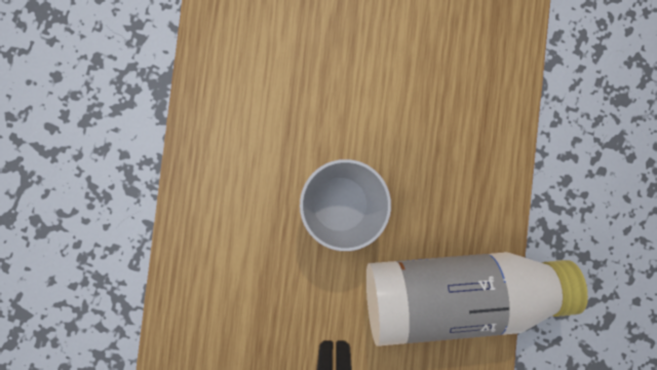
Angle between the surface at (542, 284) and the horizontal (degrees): 30
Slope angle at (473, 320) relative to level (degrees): 21
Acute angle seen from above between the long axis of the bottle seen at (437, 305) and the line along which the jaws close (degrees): 5
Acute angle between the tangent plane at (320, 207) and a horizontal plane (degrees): 0
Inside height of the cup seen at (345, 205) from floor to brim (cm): 3
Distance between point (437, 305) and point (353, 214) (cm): 7
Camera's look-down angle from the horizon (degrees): 86
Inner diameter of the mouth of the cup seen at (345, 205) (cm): 4
